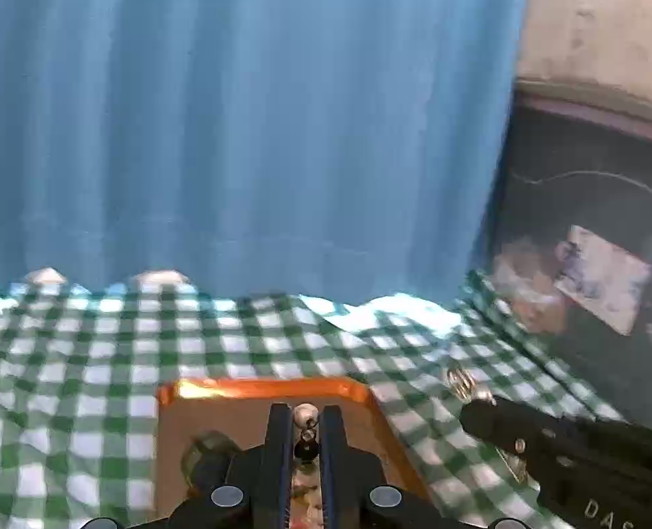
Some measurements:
is the blue curtain at (167, 58) nearer to camera compared to the surface at (540, 460)
Reply YES or NO. NO
which of the surface at (282, 473) and the tray at (261, 388) does the camera see from farther away tray at (261, 388)
The dark case at (633, 190) is how far from the camera (cm)? Just the number. 44.0
Judging from the image, how far is the tray at (261, 388) from the blue curtain at (167, 58) (cm)? Just the number. 45.9
How far into the scene is the surface at (643, 406), counting from the camera (cm)? Just the number. 41.5
Let me know the depth of the surface at (522, 217). (in cm) Just the number. 67.5
Using depth, how far is the surface at (609, 247) from the dark case at (633, 190) (cm)? Just the number. 9.3
Camera distance of the surface at (609, 247) (cm)? Just the number. 48.9
